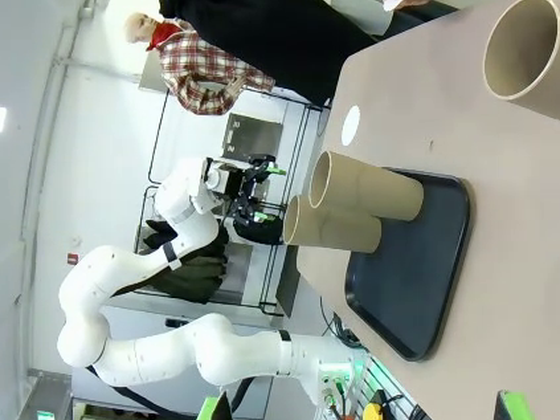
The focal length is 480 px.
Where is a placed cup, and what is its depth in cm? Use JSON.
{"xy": [354, 186], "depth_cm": 66.0}
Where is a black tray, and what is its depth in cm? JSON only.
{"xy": [397, 285], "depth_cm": 75.2}
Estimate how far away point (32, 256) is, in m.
3.826
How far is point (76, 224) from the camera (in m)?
3.969
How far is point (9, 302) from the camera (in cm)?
334.0
